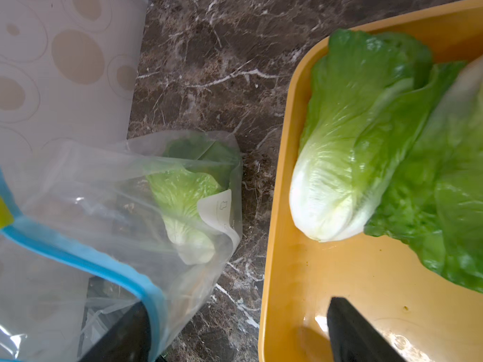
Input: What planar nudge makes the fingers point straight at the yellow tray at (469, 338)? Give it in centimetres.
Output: right by 20.1; down by 12.5
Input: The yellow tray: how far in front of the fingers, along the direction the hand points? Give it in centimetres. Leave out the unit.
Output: 6.7
